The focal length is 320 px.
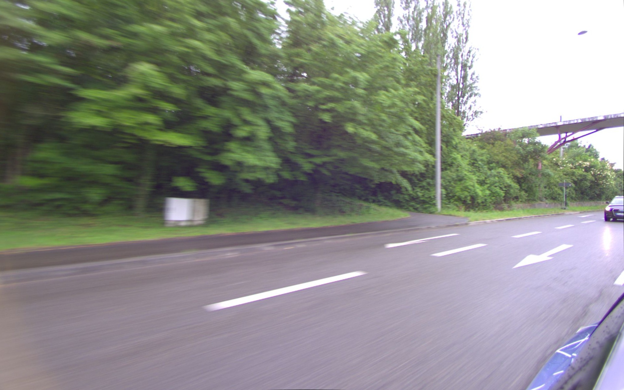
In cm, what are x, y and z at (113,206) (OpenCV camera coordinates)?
(-683, 52, 1136)

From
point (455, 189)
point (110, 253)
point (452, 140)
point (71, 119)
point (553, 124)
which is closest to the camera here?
point (110, 253)

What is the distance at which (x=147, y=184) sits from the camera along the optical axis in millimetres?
13776

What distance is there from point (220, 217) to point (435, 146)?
18509 millimetres

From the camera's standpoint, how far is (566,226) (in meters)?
15.6

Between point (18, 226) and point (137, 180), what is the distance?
11.5 feet

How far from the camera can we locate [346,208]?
62.3ft

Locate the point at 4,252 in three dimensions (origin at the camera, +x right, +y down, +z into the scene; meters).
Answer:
(-6.68, 1.29, 7.09)

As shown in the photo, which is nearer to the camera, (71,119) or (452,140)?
(71,119)

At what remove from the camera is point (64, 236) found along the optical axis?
8.89 m

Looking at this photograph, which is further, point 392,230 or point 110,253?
point 392,230

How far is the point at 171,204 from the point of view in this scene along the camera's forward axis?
12.1 meters

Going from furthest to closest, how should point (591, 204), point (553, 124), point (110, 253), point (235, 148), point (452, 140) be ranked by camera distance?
point (591, 204) > point (553, 124) > point (452, 140) > point (235, 148) > point (110, 253)

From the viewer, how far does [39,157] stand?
9.06 metres

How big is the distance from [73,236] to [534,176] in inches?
1349

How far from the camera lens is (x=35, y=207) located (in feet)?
33.7

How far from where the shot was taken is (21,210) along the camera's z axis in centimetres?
1003

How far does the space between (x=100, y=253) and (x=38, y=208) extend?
527 centimetres

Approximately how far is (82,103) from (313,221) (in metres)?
9.08

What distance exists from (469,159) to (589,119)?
14031 millimetres

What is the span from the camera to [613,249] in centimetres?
896

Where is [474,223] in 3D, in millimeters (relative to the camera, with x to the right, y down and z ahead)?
(8698, 1635, 16875)

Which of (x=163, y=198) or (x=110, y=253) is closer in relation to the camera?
(x=110, y=253)
